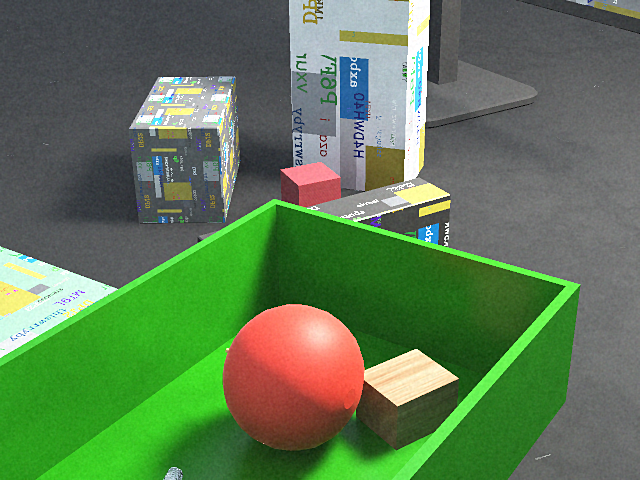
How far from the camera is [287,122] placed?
0.941 metres

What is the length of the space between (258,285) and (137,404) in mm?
113

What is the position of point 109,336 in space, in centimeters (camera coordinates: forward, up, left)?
(49.2, -5.0, 10.9)

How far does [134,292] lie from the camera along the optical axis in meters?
0.500

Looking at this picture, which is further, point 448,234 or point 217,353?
point 448,234

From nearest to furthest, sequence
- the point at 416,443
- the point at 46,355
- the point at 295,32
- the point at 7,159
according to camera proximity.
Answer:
the point at 46,355
the point at 416,443
the point at 295,32
the point at 7,159

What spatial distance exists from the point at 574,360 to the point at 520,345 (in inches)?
5.31

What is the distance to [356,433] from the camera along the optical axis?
1.645 feet

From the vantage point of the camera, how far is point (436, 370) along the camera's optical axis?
0.503m

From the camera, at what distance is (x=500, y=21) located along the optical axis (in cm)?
128.9

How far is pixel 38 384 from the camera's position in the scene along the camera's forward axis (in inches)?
18.03

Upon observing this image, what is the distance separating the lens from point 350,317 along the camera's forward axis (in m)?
0.590

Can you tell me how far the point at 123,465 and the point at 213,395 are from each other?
71mm

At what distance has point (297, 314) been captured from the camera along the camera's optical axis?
469 millimetres

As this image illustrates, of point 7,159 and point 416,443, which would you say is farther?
point 7,159

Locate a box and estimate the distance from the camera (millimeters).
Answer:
[186,150], 711 millimeters

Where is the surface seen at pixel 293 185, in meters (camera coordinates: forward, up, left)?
(0.723, 0.042, 0.020)

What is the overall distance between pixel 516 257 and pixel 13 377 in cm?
37.5
